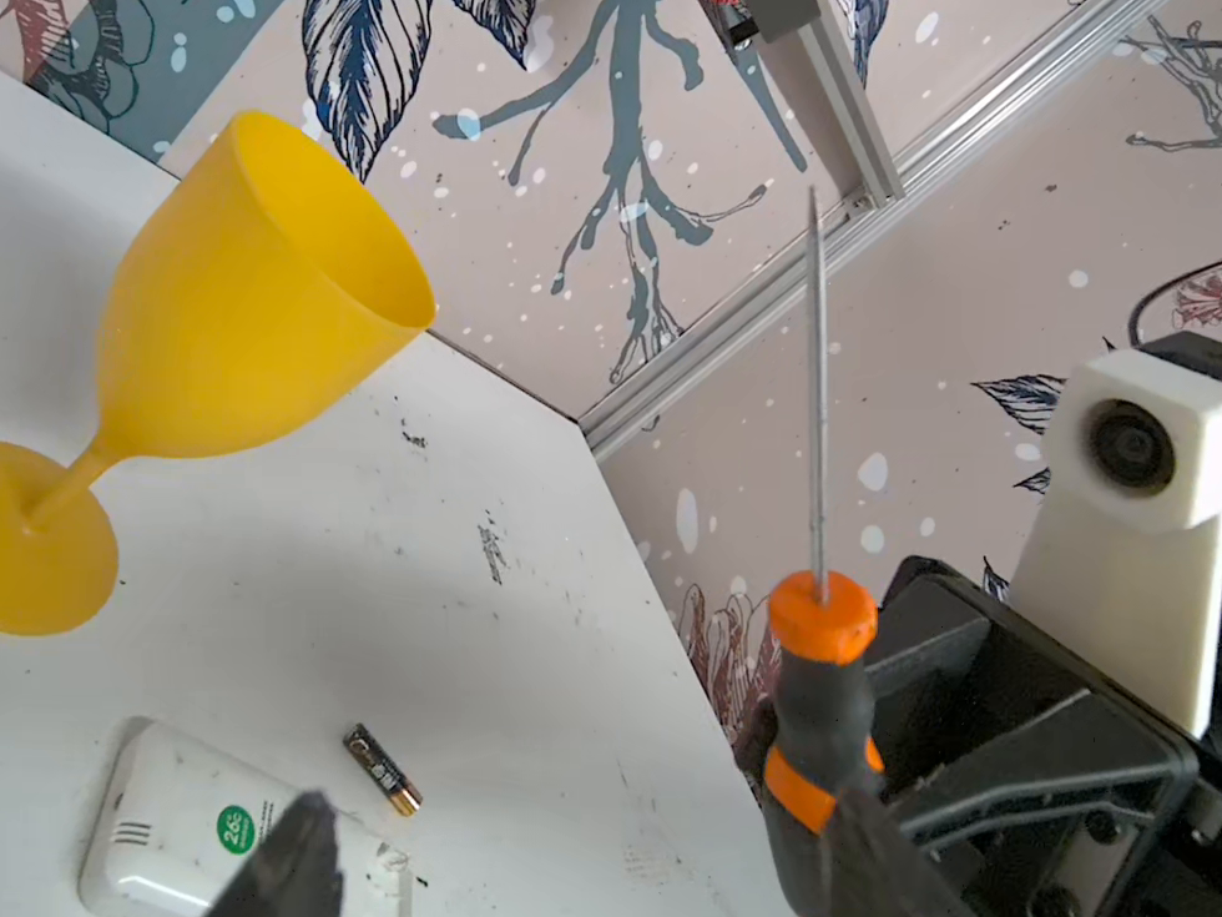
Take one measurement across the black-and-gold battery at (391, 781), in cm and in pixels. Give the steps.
Physical size ≈ 4.5 cm
Opposite edges: (350, 730), (416, 811)
Size in pixels = √((416 − 350)² + (811 − 730)²) = 104 px
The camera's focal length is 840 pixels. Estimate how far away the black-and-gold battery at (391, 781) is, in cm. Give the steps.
Depth = focal length × physical size / size in pixels = 840 × 4.5 / 104 = 36.3 cm
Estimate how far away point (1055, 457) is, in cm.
20.4
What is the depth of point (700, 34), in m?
0.711
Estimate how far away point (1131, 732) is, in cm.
18.5
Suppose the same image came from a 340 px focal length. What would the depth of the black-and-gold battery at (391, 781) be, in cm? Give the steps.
Depth = focal length × physical size / size in pixels = 340 × 4.5 / 104 = 14.7 cm
